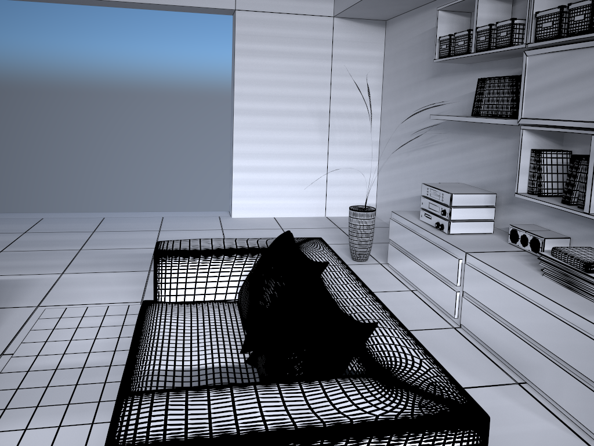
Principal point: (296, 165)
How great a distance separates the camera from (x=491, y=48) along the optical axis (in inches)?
126

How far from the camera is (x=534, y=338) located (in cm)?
232

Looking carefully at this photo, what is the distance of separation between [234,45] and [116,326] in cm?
345

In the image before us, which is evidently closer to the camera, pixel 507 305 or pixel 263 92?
pixel 507 305

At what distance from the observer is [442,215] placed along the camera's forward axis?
3361 mm

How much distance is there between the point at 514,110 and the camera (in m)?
3.04

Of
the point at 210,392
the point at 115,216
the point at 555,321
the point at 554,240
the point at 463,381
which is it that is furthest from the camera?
the point at 115,216

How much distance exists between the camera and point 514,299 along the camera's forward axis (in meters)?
2.47

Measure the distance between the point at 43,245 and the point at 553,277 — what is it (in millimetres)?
3866

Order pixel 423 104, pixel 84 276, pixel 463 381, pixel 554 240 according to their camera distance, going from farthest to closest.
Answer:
1. pixel 423 104
2. pixel 84 276
3. pixel 554 240
4. pixel 463 381

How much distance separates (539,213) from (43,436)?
9.31 ft

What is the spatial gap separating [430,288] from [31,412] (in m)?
2.33

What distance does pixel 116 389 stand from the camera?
2.23 metres

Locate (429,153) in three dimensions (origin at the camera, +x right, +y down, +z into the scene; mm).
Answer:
(1199, -113, 4627)

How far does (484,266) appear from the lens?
9.07 ft

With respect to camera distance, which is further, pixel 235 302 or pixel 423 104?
pixel 423 104

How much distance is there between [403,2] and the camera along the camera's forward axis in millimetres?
4691

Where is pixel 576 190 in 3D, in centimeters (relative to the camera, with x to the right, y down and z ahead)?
(141, 12, 257)

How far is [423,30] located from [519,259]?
8.59 feet

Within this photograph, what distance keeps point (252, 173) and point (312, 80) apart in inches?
47.8

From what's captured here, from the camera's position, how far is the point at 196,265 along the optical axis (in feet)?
8.09

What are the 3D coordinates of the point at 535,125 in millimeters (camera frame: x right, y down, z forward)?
(1370, -235, 2935)

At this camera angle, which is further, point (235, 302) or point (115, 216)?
point (115, 216)
